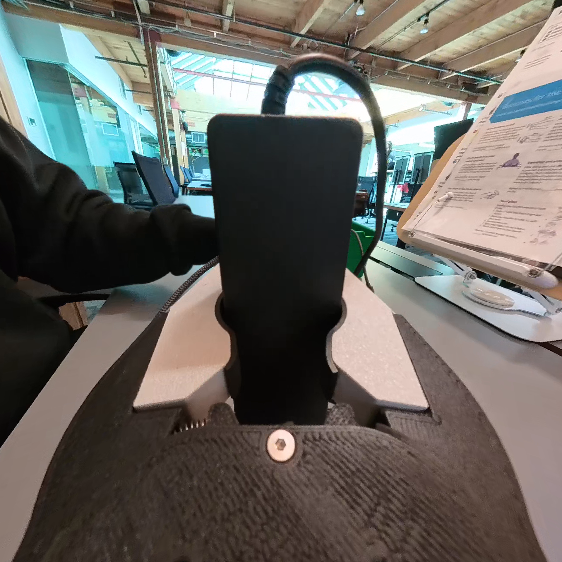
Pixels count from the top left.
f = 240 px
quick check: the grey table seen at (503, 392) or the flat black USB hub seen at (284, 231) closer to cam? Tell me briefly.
Going with the flat black USB hub.
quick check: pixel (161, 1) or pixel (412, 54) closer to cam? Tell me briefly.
Going with pixel (161, 1).
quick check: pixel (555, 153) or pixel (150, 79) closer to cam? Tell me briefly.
Going with pixel (555, 153).
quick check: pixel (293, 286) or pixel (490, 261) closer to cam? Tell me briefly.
Going with pixel (293, 286).
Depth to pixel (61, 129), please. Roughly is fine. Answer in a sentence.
Its depth is about 164 inches.
